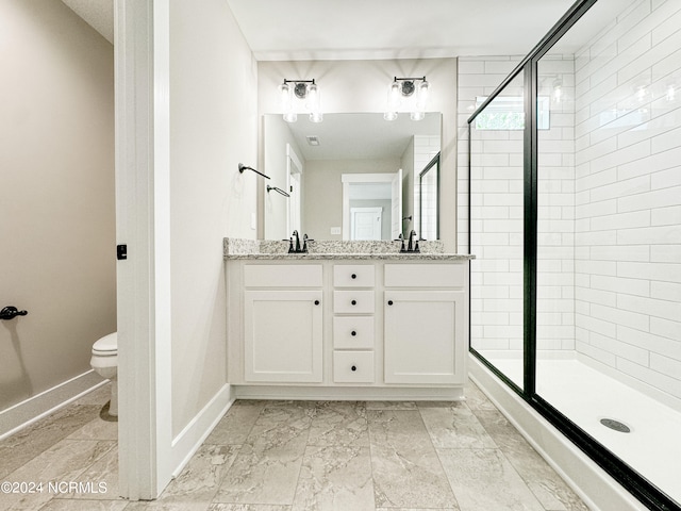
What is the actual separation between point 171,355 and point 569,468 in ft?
5.25

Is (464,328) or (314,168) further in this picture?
(314,168)

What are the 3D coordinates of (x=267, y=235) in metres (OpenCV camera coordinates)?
(-0.55, -0.15, 2.34)

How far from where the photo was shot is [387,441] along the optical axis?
4.74ft

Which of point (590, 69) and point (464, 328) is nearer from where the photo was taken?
point (464, 328)

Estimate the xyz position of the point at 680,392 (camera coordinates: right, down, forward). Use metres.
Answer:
(1.75, 0.70, 1.59)

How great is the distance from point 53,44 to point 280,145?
138 cm

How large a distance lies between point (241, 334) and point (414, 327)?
1.01m

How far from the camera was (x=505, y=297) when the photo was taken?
7.66 ft

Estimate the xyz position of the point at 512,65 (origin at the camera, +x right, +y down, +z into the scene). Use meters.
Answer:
(1.30, -1.44, 2.34)

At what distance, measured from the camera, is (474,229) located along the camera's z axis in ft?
7.84

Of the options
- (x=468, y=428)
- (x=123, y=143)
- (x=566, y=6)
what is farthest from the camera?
(x=566, y=6)

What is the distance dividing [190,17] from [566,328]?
284cm

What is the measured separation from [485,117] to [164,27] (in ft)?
6.92

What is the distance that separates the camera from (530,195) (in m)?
1.66

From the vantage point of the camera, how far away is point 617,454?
1.23 meters

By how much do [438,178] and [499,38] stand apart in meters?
1.01

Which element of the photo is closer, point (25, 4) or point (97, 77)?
point (25, 4)

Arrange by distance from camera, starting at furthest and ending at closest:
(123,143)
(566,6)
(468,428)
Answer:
(566,6) → (468,428) → (123,143)

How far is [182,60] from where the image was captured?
52.1 inches

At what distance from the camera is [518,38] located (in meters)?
2.16

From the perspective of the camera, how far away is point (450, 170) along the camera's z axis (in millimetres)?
2383

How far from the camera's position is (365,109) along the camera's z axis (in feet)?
7.77
